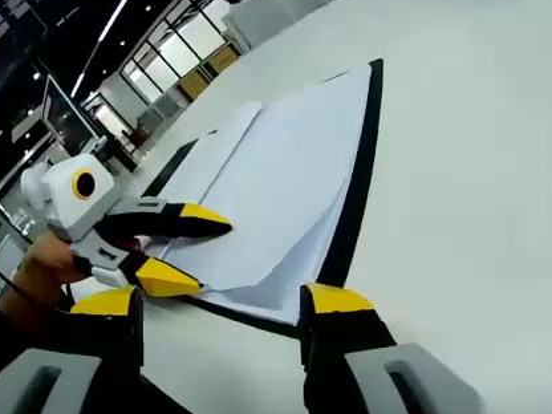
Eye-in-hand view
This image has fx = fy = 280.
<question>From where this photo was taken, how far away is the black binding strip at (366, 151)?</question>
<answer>208 mm.</answer>
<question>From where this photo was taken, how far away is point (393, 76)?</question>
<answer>255 mm.</answer>
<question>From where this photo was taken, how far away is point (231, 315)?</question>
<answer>180 mm.</answer>
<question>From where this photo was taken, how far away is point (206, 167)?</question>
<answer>388 mm.</answer>
